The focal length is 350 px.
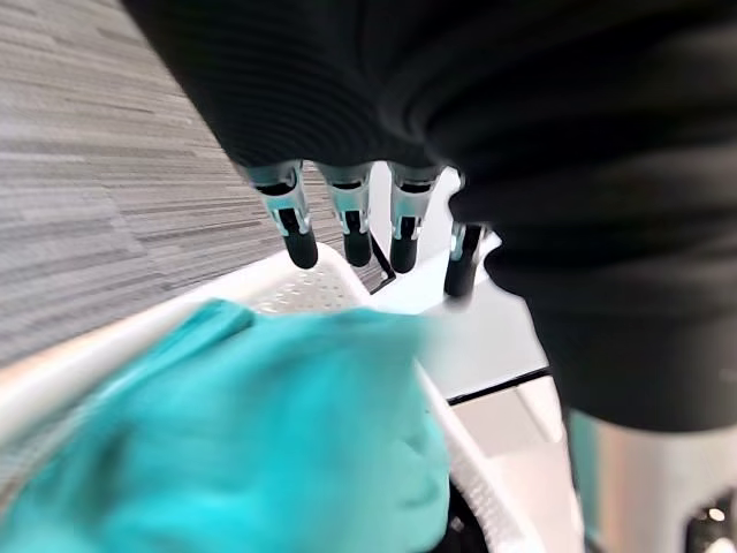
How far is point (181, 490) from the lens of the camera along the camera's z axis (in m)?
0.14

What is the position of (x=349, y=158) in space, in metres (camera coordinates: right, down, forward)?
(-0.007, -0.032, 0.087)

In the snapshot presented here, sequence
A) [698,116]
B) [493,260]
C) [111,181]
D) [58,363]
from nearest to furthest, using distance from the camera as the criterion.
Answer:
[698,116] < [493,260] < [58,363] < [111,181]

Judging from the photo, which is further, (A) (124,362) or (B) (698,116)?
(A) (124,362)

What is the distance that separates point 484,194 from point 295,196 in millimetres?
77

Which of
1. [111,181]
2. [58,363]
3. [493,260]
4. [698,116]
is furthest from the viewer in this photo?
[111,181]

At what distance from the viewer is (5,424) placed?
122 millimetres

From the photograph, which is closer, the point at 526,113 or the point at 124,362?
the point at 526,113

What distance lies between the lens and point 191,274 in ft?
2.45

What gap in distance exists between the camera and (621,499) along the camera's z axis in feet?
0.23

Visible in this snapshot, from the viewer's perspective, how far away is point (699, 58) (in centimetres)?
3.9

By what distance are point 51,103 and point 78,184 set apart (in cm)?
17.5

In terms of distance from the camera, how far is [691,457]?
6.1cm

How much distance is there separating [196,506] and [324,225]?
3.704 feet

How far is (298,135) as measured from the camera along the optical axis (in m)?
0.08

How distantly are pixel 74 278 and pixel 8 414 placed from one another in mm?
594

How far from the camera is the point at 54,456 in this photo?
13.5 cm

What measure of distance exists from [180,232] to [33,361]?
0.71m

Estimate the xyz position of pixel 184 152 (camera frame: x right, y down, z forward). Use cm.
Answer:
(-47.0, -32.7, 85.0)

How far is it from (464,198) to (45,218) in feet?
2.55

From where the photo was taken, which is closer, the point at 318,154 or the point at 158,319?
the point at 318,154

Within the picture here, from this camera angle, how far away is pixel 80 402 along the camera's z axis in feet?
0.47

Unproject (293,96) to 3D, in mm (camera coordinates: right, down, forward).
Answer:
(-17, -37, 68)
